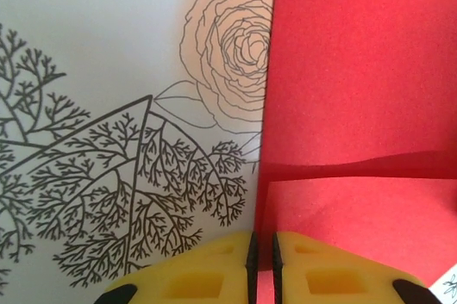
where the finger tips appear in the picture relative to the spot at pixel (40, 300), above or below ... above
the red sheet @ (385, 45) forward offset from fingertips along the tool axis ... 3.2 centimetres
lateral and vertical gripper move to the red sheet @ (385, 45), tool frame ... right by 3.6 centimetres, up by 4.9 centimetres
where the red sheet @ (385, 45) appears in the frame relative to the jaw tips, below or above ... above
